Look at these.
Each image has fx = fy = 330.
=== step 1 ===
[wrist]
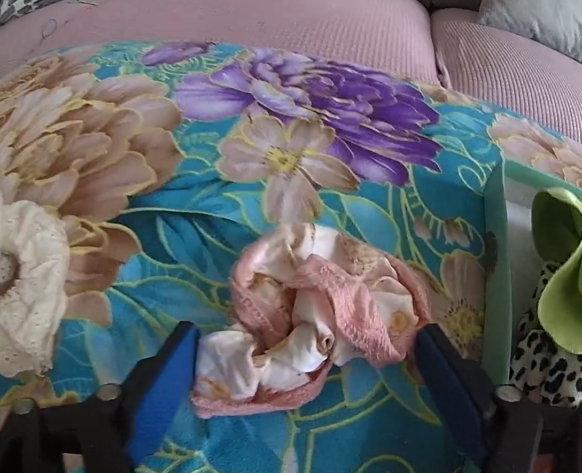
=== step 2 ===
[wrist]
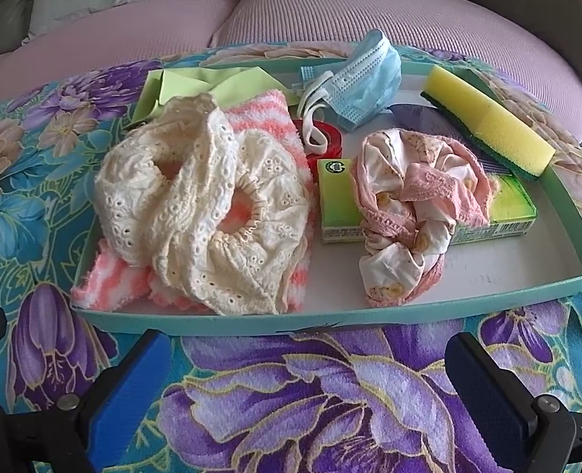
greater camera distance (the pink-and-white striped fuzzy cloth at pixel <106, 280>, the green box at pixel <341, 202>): The green box
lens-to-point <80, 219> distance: 20.2 cm
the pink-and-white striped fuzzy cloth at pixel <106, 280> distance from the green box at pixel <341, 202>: 12.3 cm
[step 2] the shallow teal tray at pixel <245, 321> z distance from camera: 13.6 cm
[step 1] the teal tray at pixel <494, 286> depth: 12.9 cm
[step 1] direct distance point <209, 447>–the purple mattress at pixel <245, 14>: 44.5 cm
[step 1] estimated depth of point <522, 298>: 13.6 cm
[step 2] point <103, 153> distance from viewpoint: 24.3 cm
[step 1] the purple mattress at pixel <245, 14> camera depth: 35.3 cm
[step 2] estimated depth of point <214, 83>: 22.5 cm
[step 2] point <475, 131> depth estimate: 16.1 cm
